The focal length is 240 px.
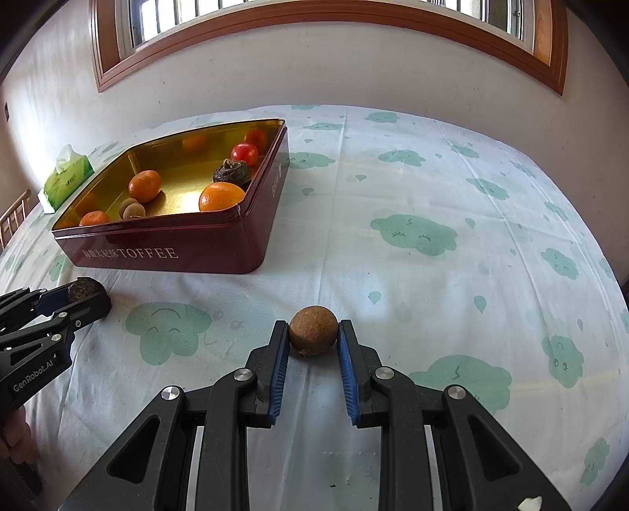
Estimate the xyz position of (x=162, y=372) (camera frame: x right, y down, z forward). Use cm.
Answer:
(-8.8, 6.1, 11.1)

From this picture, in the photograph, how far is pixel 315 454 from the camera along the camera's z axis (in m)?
0.088

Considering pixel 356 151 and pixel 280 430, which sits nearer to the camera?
pixel 280 430

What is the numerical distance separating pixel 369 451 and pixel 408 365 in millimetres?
50

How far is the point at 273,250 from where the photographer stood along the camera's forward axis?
17.0cm

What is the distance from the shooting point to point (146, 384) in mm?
105

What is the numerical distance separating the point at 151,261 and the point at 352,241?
0.150 meters

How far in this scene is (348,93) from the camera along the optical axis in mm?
481

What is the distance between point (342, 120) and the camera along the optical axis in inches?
14.41

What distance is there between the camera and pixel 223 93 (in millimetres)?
514

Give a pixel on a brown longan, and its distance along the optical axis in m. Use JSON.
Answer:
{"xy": [313, 331], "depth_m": 0.108}

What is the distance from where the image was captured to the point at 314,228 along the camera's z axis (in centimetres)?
18.3

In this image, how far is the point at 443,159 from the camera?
27.4 cm

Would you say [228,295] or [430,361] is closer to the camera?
[430,361]

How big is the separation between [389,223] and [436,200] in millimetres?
71

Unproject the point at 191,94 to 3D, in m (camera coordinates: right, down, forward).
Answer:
(-0.364, -0.511, 0.515)

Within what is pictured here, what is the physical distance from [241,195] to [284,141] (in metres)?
0.082

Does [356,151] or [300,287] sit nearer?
[300,287]
